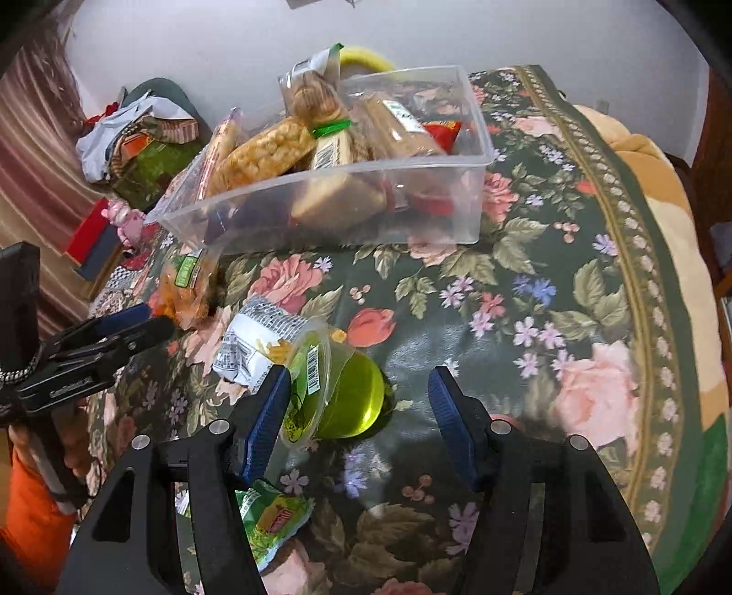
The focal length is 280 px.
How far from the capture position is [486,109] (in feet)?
0.914

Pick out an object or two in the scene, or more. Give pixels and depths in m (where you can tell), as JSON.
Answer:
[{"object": "green jelly cup", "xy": [352, 394], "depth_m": 0.109}, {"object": "clear plastic bin", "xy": [348, 215]}, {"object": "floral cloth", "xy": [549, 274], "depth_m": 0.136}, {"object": "green packet", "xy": [274, 517], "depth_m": 0.095}]

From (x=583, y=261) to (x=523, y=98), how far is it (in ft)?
1.057

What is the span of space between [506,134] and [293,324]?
0.857ft

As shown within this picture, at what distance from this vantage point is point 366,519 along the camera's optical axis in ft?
0.334

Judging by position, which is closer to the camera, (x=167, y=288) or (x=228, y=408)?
(x=228, y=408)

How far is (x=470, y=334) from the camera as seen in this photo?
0.443 ft

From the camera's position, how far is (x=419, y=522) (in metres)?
0.095

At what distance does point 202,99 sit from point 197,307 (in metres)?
1.569

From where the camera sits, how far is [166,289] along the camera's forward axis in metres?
0.190

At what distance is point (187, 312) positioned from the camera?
0.188 meters

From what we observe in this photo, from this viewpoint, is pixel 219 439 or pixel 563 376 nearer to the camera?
pixel 219 439

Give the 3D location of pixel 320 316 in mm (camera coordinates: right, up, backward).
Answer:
(-23, -8, -171)

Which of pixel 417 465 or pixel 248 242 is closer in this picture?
pixel 417 465

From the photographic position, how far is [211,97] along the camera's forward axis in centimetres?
105.0

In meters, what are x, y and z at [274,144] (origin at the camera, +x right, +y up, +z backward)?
(-0.056, 0.106, -0.162)

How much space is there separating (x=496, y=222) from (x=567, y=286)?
2.57 inches

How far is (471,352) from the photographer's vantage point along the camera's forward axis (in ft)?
0.428
